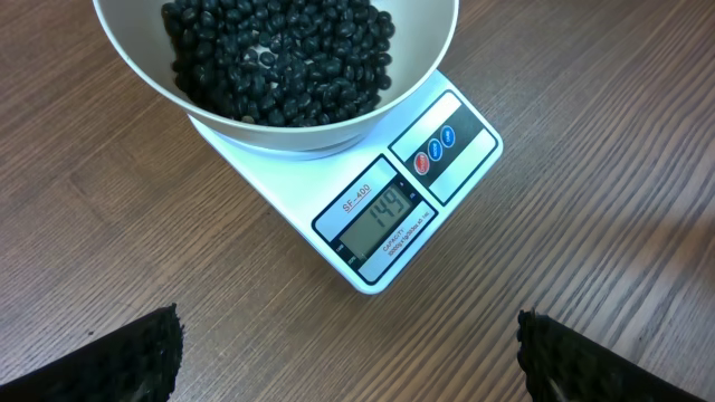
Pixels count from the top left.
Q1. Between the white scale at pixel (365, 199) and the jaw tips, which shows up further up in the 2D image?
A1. In the 2D image, the white scale at pixel (365, 199) appears further up.

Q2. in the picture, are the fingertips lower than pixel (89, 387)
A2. No.

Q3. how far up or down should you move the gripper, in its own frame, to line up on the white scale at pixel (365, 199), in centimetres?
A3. The up/down offset of the white scale at pixel (365, 199) from the tool axis, in gripper coordinates, is 3.0 cm down.

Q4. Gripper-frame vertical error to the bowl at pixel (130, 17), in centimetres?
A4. The gripper's vertical error to the bowl at pixel (130, 17), expressed in its own frame, is 7.6 cm up.

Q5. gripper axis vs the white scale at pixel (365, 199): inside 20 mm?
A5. No

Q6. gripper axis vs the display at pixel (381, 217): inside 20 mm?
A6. No

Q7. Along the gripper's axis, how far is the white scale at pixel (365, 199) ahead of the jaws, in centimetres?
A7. The remaining forward travel before the fingers are even with the white scale at pixel (365, 199) is 14.1 cm.

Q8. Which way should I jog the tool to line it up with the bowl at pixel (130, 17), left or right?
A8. Relative to my fingers, the bowl at pixel (130, 17) is on my left.

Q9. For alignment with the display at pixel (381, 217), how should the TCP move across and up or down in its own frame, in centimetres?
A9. In the gripper's own frame, pointing the fingers straight at the display at pixel (381, 217) calls for a shift of 1.5 cm right and 4.0 cm down.

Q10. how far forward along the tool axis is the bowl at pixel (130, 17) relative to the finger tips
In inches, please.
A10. Moving straight along its axis, the tool tip reaches the level of the bowl at pixel (130, 17) after 4.7 in.

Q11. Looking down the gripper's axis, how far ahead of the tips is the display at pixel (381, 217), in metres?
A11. In the gripper's forward direction, the gap from the tips to the display at pixel (381, 217) measures 0.137 m.

